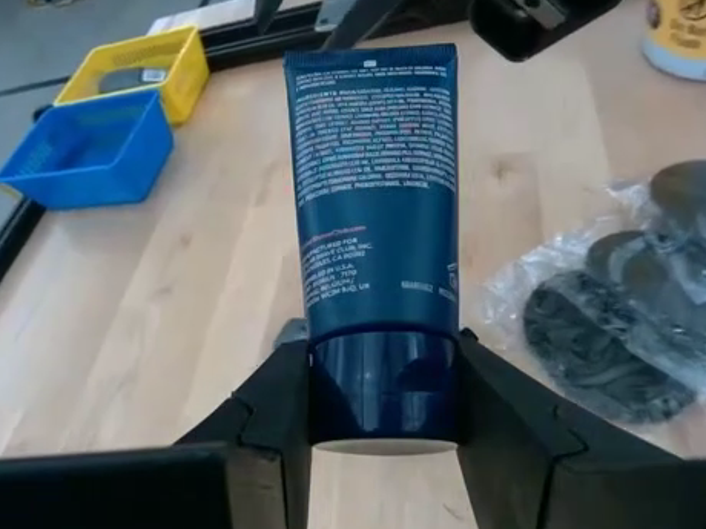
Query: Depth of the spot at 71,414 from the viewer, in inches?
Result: Around 13.7 in.
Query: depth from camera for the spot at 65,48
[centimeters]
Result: Around 313.3 cm.
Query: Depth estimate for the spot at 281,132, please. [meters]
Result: Around 0.480 m.
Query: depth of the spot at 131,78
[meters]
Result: Around 0.555 m.
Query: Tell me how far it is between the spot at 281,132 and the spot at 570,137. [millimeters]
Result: Around 256 mm.
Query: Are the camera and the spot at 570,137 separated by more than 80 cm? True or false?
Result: False.
